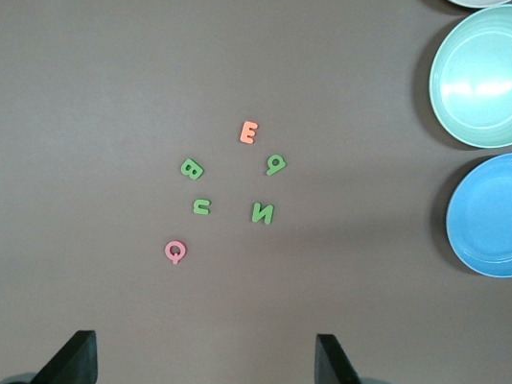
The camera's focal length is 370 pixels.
Measured against the claw, the orange letter at [249, 126] lies right.
The lateral shift required before the jaws line up with the green n-shaped letter at [260, 212] is 6cm to the right.
In the gripper's forward direction, the gap from the tips to the orange letter at [249, 126] measures 42cm.
